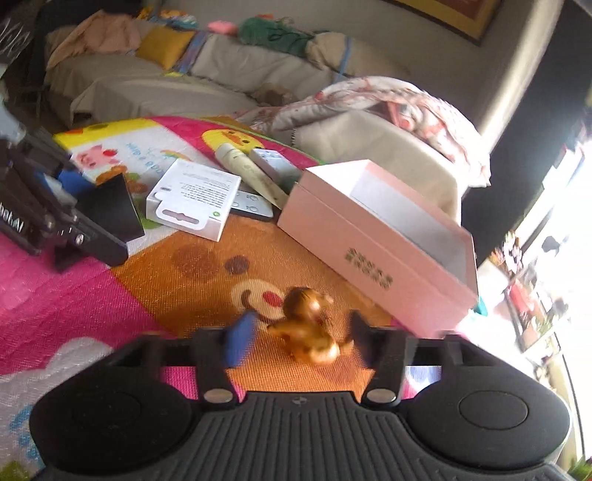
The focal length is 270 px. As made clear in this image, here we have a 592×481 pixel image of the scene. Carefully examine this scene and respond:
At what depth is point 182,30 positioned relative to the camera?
115.6cm

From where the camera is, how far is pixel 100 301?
138 mm

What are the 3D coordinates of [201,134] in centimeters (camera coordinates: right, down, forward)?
(-15.0, -17.6, 38.2)

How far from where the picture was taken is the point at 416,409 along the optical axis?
1.95 inches

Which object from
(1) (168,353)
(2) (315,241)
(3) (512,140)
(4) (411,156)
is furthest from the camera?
(3) (512,140)

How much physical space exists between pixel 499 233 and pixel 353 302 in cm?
98.6

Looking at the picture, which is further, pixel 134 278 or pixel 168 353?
pixel 134 278

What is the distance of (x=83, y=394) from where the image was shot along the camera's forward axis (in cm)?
4.4

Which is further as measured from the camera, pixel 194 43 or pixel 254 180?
pixel 194 43

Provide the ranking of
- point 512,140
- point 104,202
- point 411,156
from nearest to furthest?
point 104,202
point 411,156
point 512,140

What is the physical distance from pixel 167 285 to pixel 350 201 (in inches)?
6.36

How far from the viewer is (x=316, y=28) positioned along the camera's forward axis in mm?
1083

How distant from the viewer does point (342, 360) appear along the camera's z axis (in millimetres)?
186

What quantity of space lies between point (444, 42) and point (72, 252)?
4.793 feet

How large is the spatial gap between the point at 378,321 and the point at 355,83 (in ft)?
1.784

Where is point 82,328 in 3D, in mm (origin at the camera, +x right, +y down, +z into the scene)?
(-126, 46, 119)

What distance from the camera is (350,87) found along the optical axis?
1.791 ft

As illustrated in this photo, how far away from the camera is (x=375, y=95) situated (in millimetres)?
464

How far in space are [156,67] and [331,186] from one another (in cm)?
150.3

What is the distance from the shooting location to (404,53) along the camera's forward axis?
3.198 feet

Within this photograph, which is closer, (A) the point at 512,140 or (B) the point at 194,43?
(A) the point at 512,140

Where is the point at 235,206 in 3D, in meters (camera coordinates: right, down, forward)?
(-0.062, -0.042, 0.266)

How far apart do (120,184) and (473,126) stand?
61.5 centimetres
